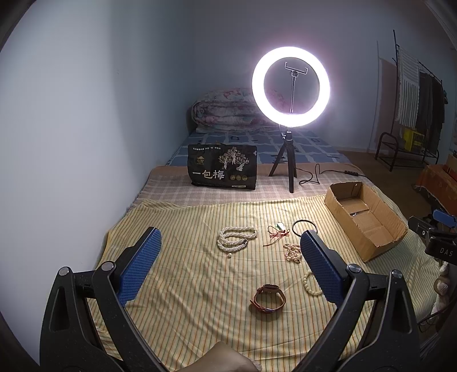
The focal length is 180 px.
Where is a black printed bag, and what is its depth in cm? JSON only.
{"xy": [222, 171], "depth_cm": 58.8}
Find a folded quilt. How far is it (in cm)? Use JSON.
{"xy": [226, 112], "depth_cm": 122.5}
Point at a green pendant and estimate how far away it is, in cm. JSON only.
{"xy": [276, 233], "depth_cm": 41.9}
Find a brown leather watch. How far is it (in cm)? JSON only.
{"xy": [268, 298], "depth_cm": 27.6}
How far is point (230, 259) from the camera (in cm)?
35.9
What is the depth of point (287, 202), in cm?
51.7
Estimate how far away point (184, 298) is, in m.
0.277
